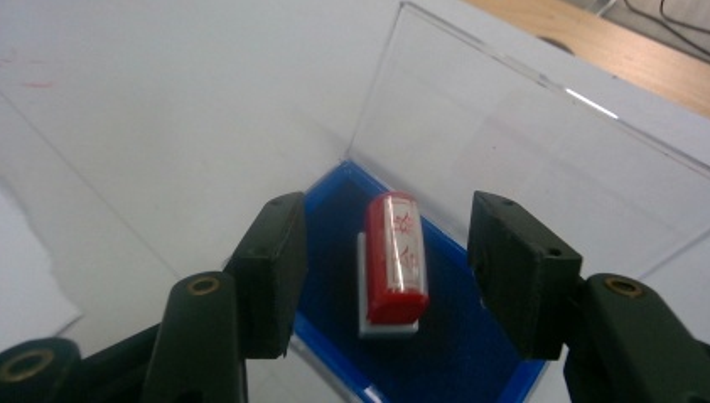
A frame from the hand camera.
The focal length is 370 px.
Is there a red stamp in this image? Answer yes or no.

yes

Determine whether the spot at pixel (464, 51) or the spot at pixel (257, 317) is closer to the camera.

the spot at pixel (257, 317)

